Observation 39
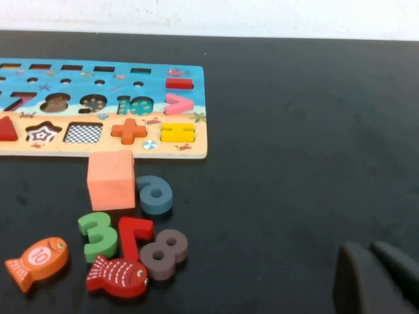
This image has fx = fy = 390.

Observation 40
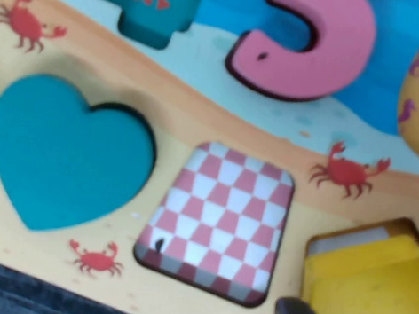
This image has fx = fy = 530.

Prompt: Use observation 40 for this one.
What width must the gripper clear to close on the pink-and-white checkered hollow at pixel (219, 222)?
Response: My estimate is 2.4 cm.

